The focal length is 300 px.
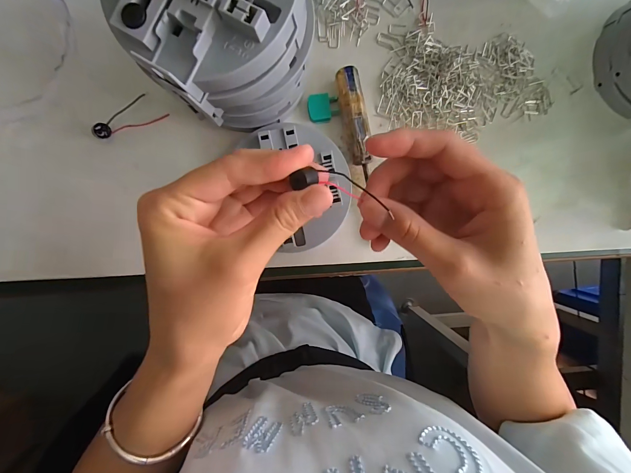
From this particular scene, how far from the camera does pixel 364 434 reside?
17.8 cm

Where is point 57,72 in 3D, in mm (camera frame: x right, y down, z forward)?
(-199, -126, 229)

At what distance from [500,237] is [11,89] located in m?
0.348

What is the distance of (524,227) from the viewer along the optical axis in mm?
146

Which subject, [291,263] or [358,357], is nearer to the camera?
[291,263]

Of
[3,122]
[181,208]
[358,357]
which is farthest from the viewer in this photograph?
[358,357]

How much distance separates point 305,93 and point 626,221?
328mm

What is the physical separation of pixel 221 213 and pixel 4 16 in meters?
0.226

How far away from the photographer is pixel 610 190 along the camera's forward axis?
0.289 metres

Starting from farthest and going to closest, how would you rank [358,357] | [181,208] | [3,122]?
[358,357]
[3,122]
[181,208]

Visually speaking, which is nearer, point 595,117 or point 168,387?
point 168,387

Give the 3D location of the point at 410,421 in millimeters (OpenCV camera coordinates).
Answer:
(57, 112, 181)

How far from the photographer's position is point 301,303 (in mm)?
422

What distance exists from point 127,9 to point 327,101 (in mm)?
144

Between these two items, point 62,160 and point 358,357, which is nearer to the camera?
point 62,160

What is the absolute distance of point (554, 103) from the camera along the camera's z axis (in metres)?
0.267

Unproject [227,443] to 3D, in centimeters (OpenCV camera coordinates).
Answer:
(-5.5, 12.9, 18.4)

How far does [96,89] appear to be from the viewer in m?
0.233

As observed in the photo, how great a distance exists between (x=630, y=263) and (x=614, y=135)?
17.4 cm

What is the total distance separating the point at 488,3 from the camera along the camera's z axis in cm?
25.6

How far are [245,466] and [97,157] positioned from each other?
0.814 ft

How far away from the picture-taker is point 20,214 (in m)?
0.237

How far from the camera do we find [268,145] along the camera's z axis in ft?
0.762
